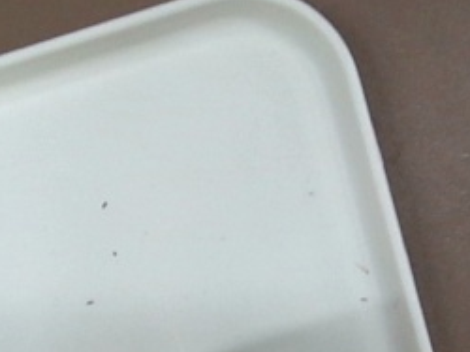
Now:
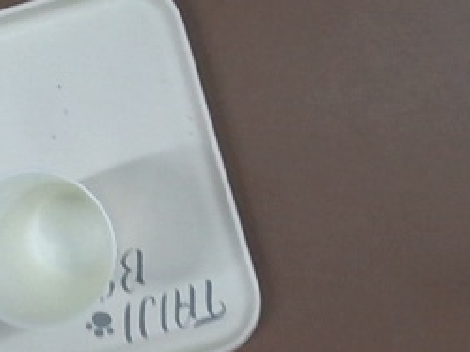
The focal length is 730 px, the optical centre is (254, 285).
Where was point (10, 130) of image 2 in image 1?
[8, 287]
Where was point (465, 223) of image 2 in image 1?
out of view
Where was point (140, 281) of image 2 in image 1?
out of view
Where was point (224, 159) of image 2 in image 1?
[430, 349]
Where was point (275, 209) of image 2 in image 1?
out of view
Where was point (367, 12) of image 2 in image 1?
out of view
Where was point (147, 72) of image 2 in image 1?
[280, 177]
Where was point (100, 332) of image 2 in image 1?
out of view
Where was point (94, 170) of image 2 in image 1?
out of view
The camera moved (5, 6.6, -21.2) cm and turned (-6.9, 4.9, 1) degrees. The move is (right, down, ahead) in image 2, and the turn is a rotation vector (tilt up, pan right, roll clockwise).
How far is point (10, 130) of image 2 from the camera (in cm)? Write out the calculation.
Match in image 1: (8, 287)
Lens distortion: small
Corrected for the turn = (8, 287) rotated by (6.9, -4.9, -1) degrees = (-66, 202)
Parallax in x = -66 - 10 = -76 px
Pixels from centre = -66 - 254 = -320 px
Depth = (focal length * move right - pixels from centre * move ahead) / parallax = (730 * 5 - (-320) * (-21.2)) / (-76) = (3650 - 6784) / (-76) = -3134 / (-76) = 41.2 cm
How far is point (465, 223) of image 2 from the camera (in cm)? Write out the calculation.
Match in image 1: out of view, so can't triangulate
Depth by eye: about 43.4 cm
